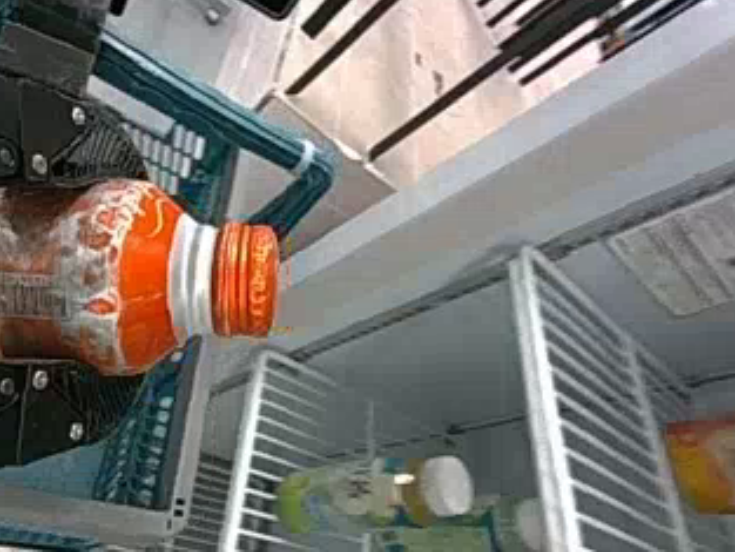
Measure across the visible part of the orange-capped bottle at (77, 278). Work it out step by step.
Physical span ≈ 4.8 cm
Opposite edges: (77, 189), (77, 360)
Span in the image = 360 - 189 = 171 px
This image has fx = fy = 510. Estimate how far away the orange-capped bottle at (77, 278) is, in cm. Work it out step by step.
Depth = focal length * physical span / span in the image = 510 * 4.8 / 171 = 14.3 cm
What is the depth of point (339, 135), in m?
1.33
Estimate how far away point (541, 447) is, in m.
0.28
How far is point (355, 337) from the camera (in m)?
0.52
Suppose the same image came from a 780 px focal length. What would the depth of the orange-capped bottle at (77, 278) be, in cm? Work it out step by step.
Depth = focal length * physical span / span in the image = 780 * 4.8 / 171 = 21.9 cm
